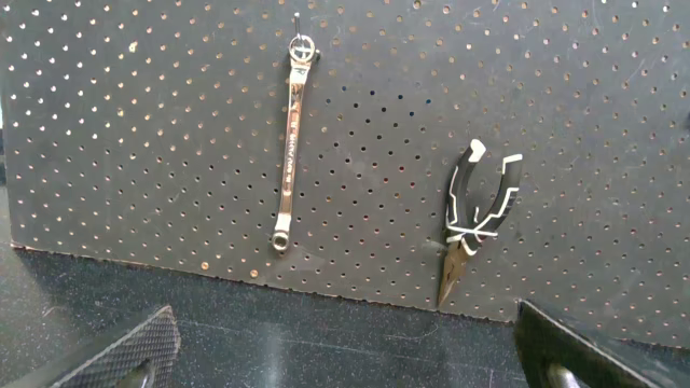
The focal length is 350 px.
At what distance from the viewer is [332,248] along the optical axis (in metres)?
0.353

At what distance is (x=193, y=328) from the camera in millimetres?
307

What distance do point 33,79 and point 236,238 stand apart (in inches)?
9.48

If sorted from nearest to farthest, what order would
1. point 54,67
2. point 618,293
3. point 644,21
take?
1. point 644,21
2. point 54,67
3. point 618,293

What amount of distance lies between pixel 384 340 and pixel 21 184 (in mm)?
394

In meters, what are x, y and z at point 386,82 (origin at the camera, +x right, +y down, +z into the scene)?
(0.044, -0.101, 0.313)

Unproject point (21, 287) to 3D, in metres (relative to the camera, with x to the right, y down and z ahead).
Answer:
(-0.293, 0.085, 0.320)

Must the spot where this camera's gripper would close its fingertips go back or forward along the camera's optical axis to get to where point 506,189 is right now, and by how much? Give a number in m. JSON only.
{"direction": "forward", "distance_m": 0.188}

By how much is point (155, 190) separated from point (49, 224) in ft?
0.413

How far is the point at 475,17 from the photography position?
29.6 centimetres

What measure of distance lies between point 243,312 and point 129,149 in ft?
0.631

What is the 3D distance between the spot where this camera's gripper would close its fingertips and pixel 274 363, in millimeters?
223

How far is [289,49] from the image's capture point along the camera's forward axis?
0.307 metres

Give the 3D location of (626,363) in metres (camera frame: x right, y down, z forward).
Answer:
(0.053, 0.031, 0.064)

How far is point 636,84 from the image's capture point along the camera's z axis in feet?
0.997

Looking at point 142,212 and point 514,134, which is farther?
point 142,212

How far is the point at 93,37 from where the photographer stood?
31.5 centimetres

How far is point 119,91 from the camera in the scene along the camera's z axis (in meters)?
0.325

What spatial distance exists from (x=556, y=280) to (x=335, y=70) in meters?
0.302

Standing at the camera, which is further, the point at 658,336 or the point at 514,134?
the point at 658,336

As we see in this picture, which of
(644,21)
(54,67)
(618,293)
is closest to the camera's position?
(644,21)

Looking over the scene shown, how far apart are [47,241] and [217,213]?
18.9 cm

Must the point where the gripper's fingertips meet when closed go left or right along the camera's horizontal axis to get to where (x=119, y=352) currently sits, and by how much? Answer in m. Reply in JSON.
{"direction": "left", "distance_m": 0.049}

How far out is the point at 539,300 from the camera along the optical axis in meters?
0.357

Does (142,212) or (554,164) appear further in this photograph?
(142,212)

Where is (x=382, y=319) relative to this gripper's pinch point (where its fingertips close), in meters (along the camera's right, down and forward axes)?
(0.044, 0.088, 0.251)

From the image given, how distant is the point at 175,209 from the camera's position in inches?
13.80
